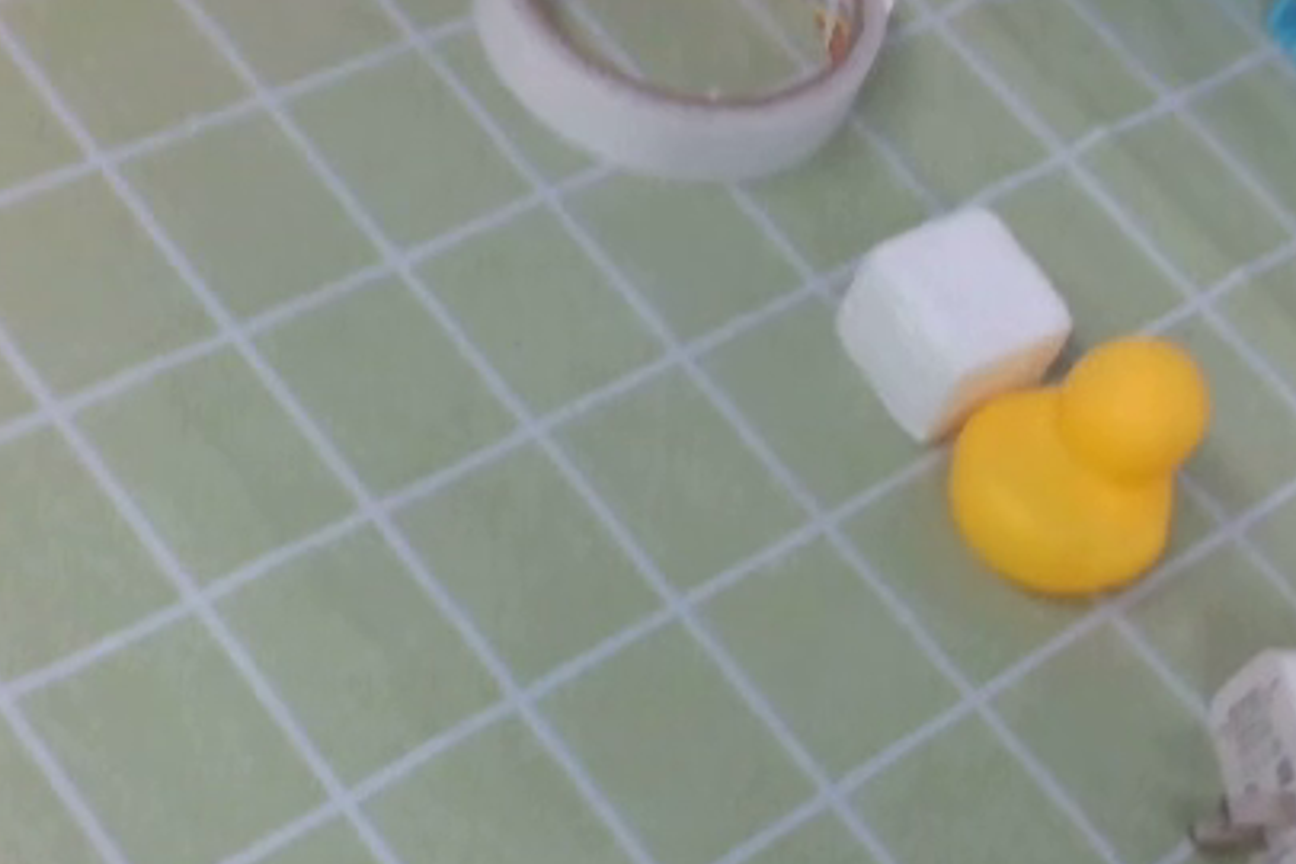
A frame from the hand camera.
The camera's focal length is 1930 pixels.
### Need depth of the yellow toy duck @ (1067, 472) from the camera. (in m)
0.401

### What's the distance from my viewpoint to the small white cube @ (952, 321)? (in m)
0.412

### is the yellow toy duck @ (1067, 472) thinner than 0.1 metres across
Yep

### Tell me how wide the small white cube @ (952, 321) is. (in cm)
4.3

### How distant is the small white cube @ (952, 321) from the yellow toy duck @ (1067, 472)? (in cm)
4.1

